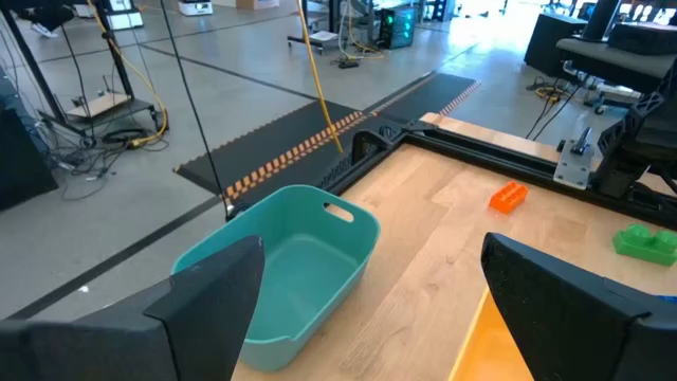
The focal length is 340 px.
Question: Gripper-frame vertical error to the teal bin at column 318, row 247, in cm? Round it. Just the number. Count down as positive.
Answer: 17

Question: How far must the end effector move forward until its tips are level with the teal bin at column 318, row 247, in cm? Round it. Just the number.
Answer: 31

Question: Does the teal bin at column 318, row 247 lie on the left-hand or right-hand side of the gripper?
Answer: left

